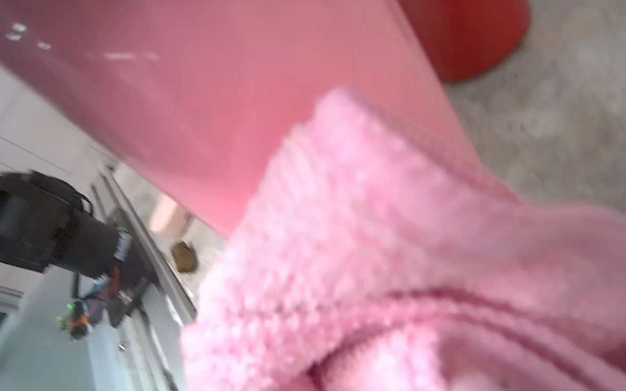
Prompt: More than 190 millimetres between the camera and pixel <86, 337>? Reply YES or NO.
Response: YES

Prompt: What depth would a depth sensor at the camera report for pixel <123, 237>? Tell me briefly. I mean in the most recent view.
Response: About 406 millimetres from the camera.

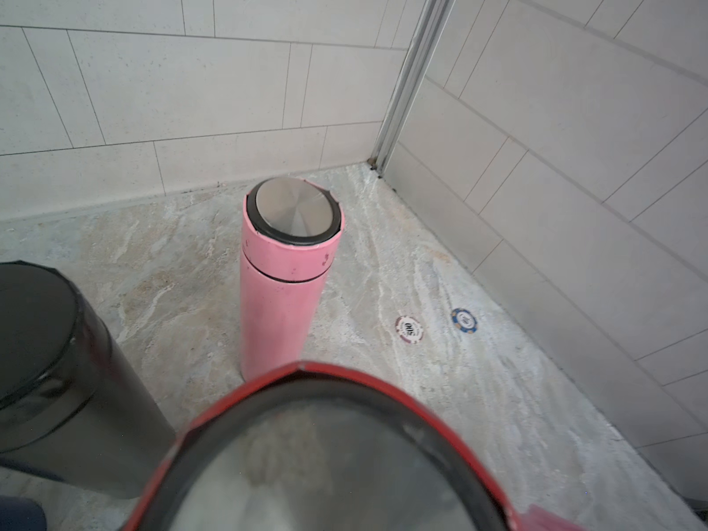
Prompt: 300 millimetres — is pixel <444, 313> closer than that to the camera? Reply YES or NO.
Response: NO

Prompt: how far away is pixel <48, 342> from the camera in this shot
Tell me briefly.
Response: The camera is 93 millimetres from pixel <48, 342>.

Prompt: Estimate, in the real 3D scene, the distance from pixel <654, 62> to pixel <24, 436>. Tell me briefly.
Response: They're about 591 millimetres apart.

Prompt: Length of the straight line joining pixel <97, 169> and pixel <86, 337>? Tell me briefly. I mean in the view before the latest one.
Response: ~353 millimetres

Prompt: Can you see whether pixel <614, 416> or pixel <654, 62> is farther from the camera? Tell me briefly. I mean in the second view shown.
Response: Pixel <614, 416> sits farther back.

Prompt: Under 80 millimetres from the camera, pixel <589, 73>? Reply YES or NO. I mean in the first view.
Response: NO

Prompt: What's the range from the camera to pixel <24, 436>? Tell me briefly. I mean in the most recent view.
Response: I'd estimate 92 millimetres.

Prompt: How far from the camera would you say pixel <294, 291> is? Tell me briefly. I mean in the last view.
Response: Roughly 189 millimetres from the viewpoint.

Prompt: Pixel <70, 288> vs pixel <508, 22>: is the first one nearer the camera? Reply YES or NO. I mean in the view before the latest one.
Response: NO

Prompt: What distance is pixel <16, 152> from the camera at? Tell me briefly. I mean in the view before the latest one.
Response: The camera is 606 millimetres from pixel <16, 152>.

